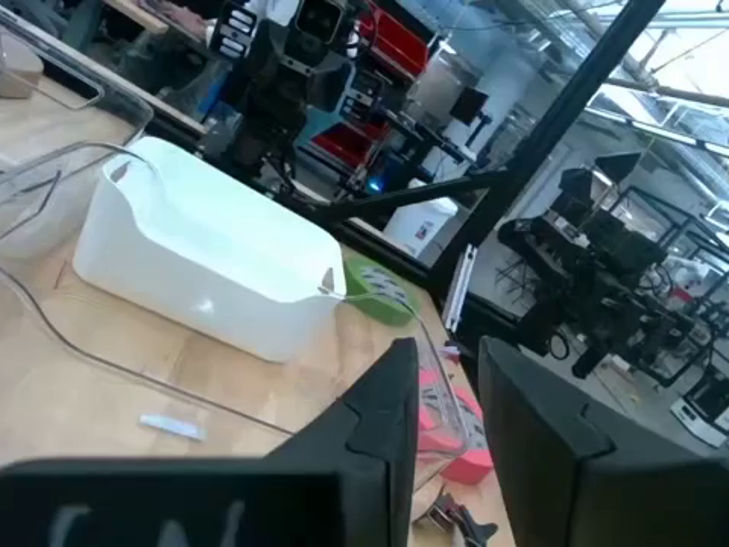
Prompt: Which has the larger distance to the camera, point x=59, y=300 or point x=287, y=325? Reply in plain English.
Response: Point x=287, y=325 is the farther one.

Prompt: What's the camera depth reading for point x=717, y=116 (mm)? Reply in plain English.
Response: It's 3993 millimeters away.

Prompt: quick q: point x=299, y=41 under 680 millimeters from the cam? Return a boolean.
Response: True

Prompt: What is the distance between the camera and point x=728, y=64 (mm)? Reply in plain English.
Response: Around 3680 millimeters.

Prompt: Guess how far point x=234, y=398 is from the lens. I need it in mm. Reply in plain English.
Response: Around 354 millimeters.

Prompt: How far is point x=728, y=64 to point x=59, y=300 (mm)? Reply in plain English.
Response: Straight line: 4867 millimeters.

